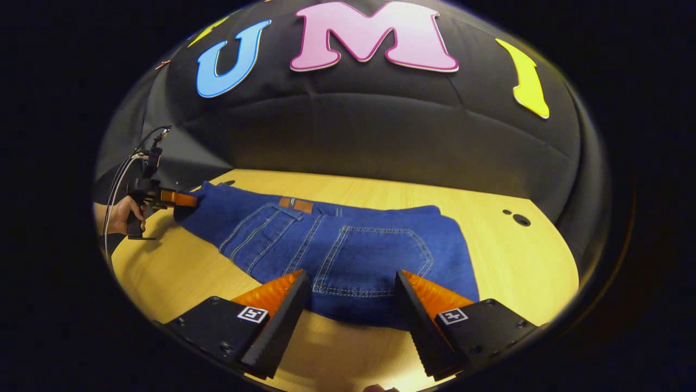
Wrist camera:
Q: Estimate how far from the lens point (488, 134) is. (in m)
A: 0.290 meters
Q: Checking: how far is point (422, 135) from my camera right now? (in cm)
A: 36.3 centimeters
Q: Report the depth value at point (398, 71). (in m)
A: 0.267 meters
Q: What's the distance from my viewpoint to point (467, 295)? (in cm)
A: 13.2 centimeters
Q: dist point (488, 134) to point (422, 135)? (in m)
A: 0.177 meters
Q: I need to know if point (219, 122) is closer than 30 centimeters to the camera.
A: no
